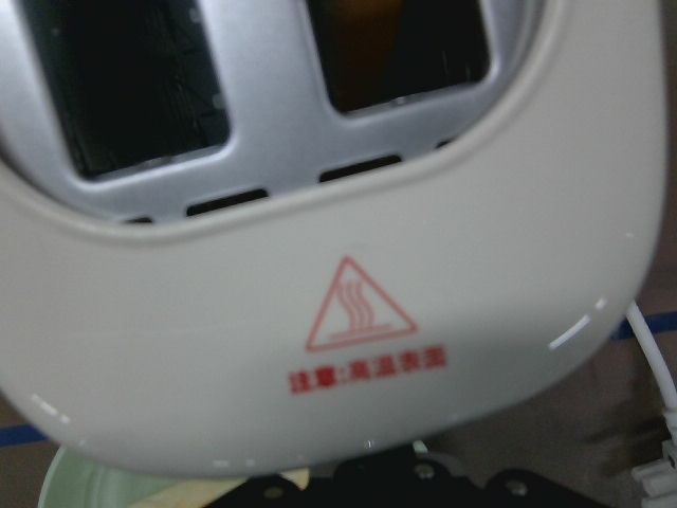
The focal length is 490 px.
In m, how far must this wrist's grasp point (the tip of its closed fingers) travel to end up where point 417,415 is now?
0.085

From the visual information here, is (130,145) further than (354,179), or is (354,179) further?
(130,145)

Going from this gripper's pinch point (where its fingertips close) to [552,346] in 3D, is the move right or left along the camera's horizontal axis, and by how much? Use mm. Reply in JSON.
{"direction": "right", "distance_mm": 23}

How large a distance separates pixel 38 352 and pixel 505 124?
82mm

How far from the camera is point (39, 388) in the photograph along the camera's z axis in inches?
3.17

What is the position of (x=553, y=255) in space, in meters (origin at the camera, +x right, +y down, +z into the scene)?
(0.034, 0.000, 0.078)

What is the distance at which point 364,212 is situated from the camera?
7.5 cm

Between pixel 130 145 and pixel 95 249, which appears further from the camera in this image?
pixel 130 145

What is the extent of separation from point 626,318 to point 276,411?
8.74 inches

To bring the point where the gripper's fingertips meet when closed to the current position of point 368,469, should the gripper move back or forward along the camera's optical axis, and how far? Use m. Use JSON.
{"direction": "back", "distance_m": 0.045}

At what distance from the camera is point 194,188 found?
0.077 meters

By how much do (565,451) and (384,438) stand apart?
8.48 inches

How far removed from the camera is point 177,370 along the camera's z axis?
0.258ft

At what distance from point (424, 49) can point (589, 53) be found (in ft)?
0.085

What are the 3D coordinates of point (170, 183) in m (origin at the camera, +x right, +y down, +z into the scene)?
(-0.027, -0.011, 0.077)

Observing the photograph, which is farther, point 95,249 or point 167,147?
point 167,147

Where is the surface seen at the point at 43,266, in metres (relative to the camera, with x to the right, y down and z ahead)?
(-0.046, 0.002, 0.076)

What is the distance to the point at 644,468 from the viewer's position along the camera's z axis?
0.247 metres

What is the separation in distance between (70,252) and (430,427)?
0.211 ft

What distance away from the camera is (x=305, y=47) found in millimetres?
74

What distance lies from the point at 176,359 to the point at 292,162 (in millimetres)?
36

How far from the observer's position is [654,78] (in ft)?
0.247

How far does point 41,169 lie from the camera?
7.6 centimetres

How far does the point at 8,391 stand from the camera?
82 mm

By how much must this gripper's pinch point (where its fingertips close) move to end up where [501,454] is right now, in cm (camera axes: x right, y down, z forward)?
(7.1, 4.5, 9.3)
